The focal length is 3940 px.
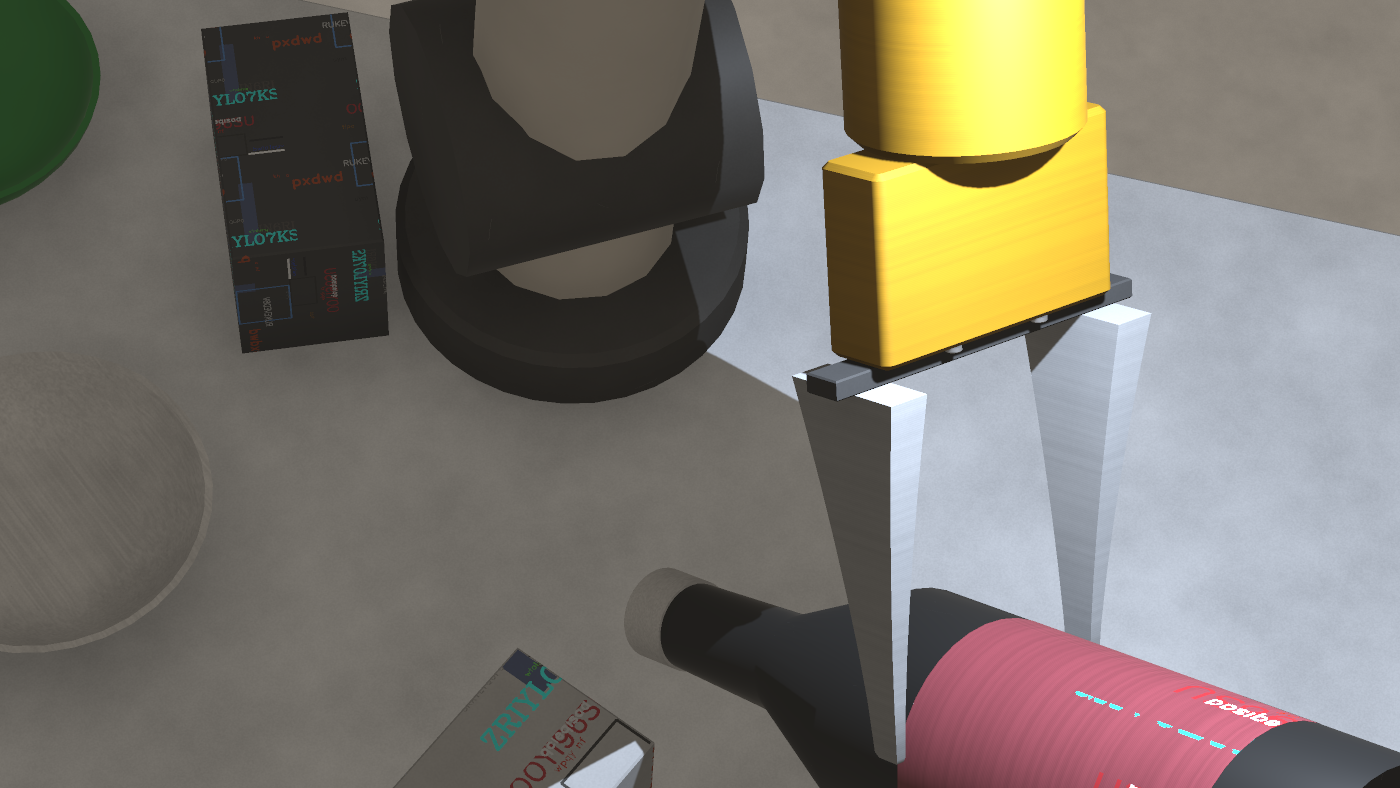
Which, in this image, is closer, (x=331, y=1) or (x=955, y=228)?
(x=955, y=228)

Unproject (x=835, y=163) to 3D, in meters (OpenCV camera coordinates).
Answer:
(0.037, -0.063, 1.077)

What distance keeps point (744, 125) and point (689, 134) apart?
2.2 cm

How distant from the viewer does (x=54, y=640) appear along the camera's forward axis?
1.502 metres

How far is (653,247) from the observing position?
1.570 metres

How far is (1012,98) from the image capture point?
1062 millimetres

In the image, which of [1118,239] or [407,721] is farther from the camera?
[1118,239]

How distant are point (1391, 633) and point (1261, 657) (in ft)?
0.176

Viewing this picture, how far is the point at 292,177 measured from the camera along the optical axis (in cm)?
155.6

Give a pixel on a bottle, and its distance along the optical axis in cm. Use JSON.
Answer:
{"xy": [988, 700], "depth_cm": 111.8}

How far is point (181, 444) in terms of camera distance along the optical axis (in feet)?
5.073

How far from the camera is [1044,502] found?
5.160 ft

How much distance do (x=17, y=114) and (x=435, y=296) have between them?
210 mm

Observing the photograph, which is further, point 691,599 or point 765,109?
point 765,109

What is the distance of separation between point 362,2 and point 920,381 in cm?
117.4

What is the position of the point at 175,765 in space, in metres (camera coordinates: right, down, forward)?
(-0.199, 0.141, 1.497)

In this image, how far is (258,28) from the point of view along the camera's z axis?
159.4cm

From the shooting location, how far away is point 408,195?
1.596m
